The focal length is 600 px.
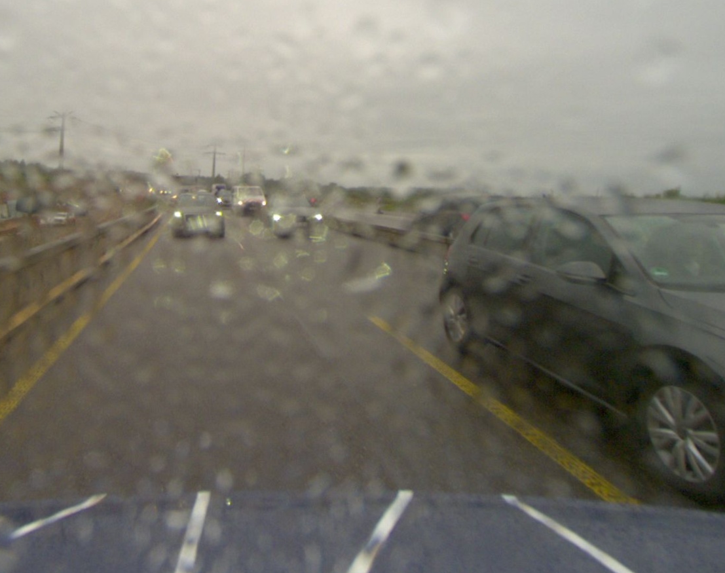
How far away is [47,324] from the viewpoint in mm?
6679

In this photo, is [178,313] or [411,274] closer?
[178,313]

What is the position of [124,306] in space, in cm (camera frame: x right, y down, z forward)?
(-344, 34, 817)

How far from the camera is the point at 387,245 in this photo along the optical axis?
17.6 meters

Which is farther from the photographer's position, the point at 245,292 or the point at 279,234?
the point at 279,234

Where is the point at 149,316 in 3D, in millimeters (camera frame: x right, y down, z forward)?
(-2814, 446, 7558)

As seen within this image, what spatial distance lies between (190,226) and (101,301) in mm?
10644

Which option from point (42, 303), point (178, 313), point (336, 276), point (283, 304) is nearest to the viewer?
point (42, 303)

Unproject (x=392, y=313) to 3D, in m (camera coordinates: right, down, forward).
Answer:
(0.29, 0.34, 8.46)

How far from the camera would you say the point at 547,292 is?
4552mm

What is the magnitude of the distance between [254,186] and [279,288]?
28301 mm

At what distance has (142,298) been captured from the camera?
8.67 m

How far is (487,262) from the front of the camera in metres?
6.46

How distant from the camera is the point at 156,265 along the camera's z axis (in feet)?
40.6

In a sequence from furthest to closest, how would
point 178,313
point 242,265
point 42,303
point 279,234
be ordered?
point 279,234 > point 242,265 > point 178,313 > point 42,303

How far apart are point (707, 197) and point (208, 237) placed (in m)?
26.2

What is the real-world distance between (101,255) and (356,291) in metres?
5.01

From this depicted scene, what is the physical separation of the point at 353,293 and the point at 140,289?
11.5ft

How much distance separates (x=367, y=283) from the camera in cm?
1084

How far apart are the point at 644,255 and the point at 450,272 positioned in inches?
58.5

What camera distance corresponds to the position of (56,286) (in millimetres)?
7555

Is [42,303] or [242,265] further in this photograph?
[242,265]

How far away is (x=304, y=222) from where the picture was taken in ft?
64.5
